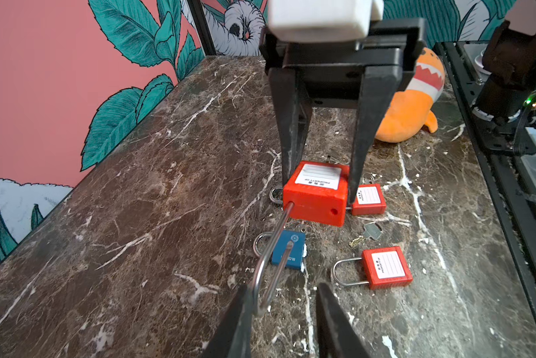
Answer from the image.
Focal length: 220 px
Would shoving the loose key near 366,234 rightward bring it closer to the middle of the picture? no
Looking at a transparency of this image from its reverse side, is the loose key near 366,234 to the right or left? left
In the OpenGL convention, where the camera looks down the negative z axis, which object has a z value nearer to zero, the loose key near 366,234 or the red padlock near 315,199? the red padlock
